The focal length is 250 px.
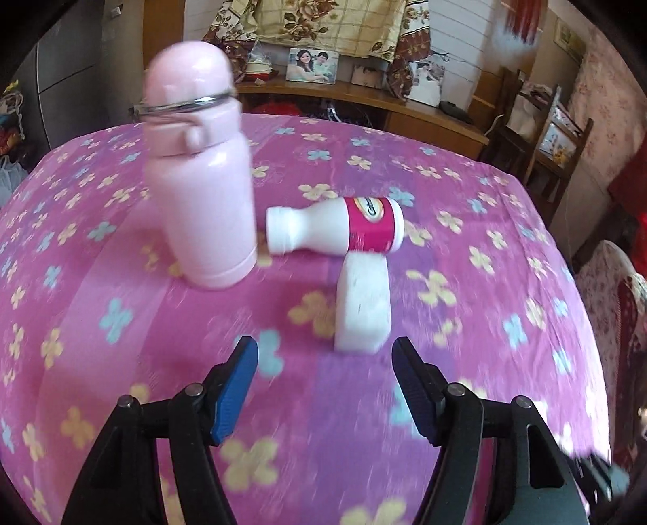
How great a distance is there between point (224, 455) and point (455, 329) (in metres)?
0.197

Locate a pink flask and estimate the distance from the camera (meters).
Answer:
(202, 202), 0.121 meters

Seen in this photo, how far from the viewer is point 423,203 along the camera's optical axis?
295 millimetres

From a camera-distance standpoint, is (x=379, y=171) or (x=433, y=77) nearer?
(x=379, y=171)

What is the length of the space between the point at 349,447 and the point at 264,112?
1283 millimetres

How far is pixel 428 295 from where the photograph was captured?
204 millimetres

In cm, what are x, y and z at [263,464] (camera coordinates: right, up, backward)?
(-3.5, -11.1, -11.4)

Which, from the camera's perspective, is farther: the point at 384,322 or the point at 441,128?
the point at 441,128

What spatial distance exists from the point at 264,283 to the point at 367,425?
129mm

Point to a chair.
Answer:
[546,145]

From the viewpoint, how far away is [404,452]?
4.94 inches

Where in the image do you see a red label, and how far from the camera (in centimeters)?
(372,232), 18.4 centimeters

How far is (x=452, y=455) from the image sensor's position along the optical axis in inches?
1.78

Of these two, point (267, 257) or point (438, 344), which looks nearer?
point (438, 344)

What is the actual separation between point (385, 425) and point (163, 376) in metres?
0.152

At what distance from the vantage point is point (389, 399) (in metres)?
0.148

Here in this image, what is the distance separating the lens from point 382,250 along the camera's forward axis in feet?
0.655

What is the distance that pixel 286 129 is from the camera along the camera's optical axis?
396 millimetres

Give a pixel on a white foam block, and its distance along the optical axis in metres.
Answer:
(362, 306), 0.143 metres

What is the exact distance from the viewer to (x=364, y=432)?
0.133 m

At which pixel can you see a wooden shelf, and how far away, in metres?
(363, 97), 0.900 metres

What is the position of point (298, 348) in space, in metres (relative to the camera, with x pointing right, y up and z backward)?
(-0.016, -0.048, -0.163)
